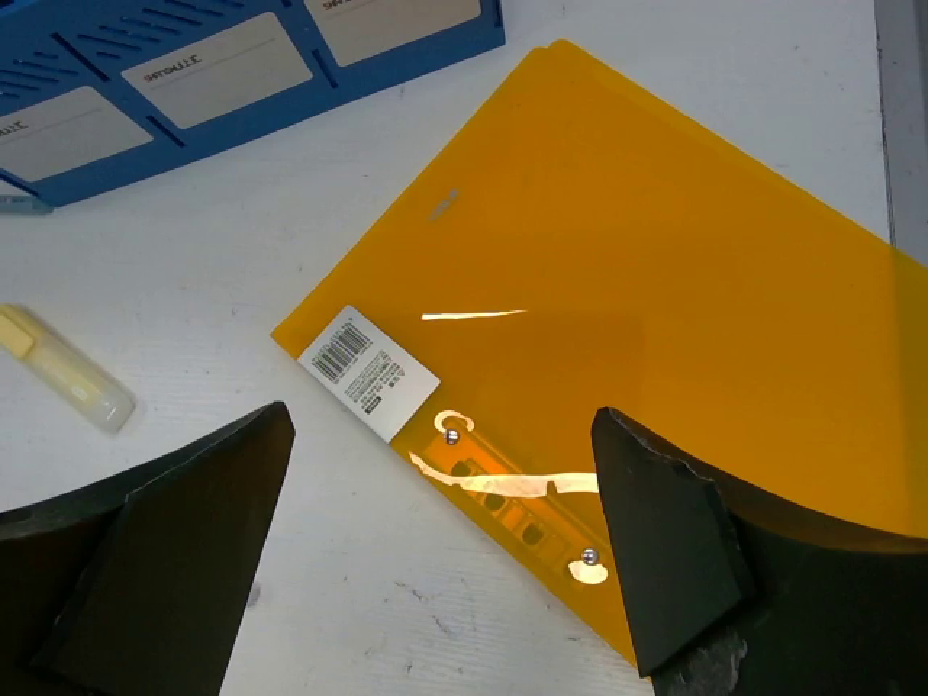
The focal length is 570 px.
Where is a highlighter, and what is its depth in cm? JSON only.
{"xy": [60, 366], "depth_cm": 33.7}
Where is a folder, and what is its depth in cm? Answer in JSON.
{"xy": [590, 254], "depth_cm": 30.9}
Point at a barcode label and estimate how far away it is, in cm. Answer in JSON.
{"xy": [350, 344], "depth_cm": 31.0}
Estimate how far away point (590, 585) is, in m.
0.273
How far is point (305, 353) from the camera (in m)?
0.313
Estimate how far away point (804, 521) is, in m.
0.076
